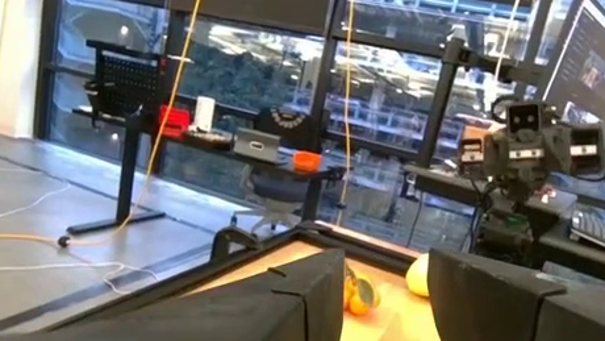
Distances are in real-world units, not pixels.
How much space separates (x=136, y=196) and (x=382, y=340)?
10.497 ft

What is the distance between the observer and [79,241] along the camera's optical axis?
8.202ft

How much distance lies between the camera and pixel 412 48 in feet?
9.864

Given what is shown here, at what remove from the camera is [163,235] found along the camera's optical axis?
282.8cm

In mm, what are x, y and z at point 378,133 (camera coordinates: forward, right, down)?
(3164, 573, -272)

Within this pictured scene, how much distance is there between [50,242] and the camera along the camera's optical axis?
241.4 centimetres

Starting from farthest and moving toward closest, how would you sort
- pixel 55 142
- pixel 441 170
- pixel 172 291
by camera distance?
pixel 55 142
pixel 441 170
pixel 172 291

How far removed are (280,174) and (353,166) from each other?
1135 mm

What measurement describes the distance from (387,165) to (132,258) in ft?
5.921

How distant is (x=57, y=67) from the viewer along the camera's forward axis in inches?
159.96

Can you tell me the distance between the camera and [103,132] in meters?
3.946

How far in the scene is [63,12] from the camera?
13.036 feet

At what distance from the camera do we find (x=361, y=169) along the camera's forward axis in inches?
126.75

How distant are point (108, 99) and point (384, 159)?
71.98 inches

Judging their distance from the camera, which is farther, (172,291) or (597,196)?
(597,196)

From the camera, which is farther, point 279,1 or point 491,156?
point 279,1

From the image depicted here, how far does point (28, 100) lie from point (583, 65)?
4.410 m

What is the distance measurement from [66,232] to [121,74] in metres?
0.982

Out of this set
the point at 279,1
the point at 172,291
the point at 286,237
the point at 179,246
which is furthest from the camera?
the point at 279,1

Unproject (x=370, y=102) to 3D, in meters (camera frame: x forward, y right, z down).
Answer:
(3.165, 0.512, -0.505)

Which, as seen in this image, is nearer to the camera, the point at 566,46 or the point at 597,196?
the point at 566,46

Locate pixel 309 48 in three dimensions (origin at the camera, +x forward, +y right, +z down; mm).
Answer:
(3268, 67, -914)

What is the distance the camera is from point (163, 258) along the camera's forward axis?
2500 millimetres
